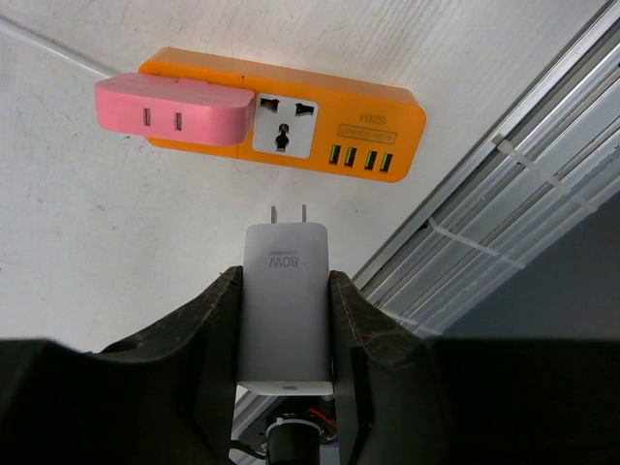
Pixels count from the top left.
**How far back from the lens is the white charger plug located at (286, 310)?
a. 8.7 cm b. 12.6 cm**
b

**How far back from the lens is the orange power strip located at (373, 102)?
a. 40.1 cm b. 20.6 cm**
b

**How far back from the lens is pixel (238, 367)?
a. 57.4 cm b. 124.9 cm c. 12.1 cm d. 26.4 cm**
c

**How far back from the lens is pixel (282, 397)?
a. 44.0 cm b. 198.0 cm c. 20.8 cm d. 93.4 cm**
a

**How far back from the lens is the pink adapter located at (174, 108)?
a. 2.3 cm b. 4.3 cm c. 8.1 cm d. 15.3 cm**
d

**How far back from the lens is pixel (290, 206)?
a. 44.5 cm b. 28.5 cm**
b

